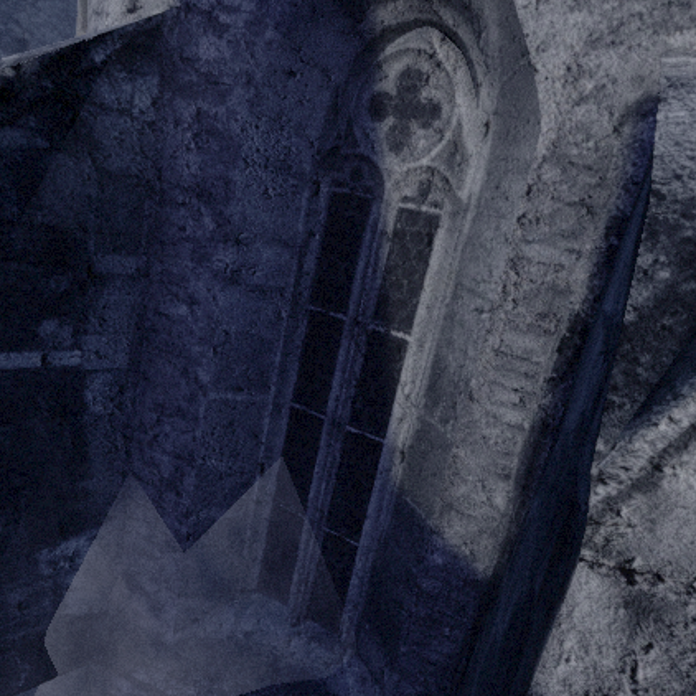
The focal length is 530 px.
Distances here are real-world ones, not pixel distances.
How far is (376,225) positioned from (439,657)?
2.24 meters

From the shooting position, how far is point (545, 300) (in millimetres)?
2162

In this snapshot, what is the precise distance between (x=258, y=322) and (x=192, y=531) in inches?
52.2

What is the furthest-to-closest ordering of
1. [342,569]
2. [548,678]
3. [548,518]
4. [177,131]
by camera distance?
1. [342,569]
2. [177,131]
3. [548,518]
4. [548,678]

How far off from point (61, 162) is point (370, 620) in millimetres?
2787

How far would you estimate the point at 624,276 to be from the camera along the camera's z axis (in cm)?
158

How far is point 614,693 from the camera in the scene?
1.10 metres

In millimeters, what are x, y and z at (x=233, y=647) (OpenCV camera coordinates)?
(-702, 1866, 3211)

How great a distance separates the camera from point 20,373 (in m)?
2.69

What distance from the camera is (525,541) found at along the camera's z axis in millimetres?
2011

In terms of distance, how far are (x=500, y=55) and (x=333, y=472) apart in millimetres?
2177

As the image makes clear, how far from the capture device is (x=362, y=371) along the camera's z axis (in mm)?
2827

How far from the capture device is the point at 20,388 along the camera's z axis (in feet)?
8.91

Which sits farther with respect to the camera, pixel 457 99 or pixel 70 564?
pixel 70 564

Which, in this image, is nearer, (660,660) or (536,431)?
(660,660)

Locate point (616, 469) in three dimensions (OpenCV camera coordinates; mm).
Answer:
(537, 243, 997)

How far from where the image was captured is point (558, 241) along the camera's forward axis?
83.2 inches

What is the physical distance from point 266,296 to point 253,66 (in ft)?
3.44

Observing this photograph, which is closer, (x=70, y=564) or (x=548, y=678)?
(x=548, y=678)

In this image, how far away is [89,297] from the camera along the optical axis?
279cm

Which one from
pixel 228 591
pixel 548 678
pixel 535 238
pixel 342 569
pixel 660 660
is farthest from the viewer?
pixel 228 591

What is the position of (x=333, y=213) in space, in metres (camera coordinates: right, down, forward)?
(-0.06, -0.68, 2.81)

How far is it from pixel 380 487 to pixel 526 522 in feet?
2.99
